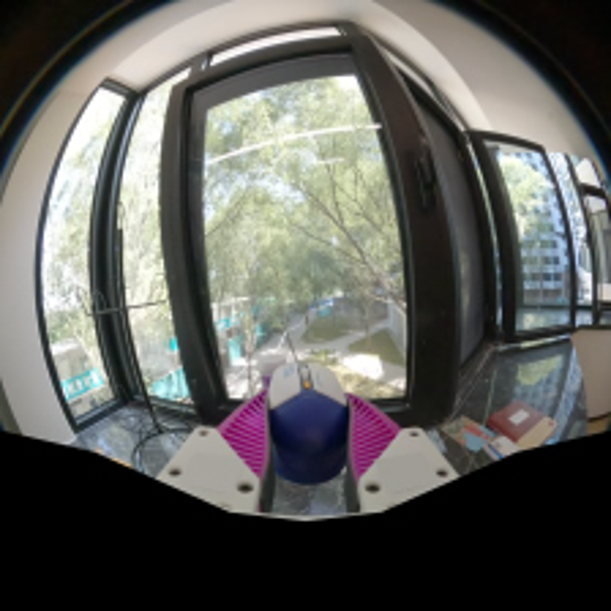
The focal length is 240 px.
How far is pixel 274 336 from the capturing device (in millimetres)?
619

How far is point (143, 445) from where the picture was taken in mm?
492

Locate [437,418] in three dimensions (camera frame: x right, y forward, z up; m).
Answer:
(0.363, 0.527, -0.314)

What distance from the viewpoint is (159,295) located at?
2.210 ft

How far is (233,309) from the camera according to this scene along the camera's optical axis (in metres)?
0.623

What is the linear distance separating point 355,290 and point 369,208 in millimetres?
202

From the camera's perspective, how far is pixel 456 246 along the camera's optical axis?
482 mm

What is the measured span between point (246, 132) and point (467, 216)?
89.9 centimetres

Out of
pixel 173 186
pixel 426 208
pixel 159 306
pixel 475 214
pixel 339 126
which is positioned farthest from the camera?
pixel 475 214

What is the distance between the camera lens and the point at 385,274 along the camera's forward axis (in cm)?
54.8

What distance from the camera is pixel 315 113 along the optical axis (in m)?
0.475

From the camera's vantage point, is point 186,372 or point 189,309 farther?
point 186,372

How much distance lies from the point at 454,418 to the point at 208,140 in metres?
1.066

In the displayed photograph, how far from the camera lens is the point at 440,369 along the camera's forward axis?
1.647 ft

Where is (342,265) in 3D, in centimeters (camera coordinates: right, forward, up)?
(8.7, 56.2, 9.3)

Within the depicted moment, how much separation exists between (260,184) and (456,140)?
1.118m

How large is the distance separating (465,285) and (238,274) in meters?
0.771

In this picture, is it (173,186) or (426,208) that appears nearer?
(426,208)

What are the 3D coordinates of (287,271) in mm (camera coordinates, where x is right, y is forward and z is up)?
(-45, 584, 82)

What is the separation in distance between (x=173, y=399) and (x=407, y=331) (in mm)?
819

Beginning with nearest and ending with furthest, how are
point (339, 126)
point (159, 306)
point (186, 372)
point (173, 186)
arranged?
point (339, 126) < point (173, 186) < point (186, 372) < point (159, 306)

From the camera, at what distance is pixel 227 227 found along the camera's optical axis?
58.0cm

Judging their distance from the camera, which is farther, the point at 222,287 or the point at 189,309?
the point at 222,287
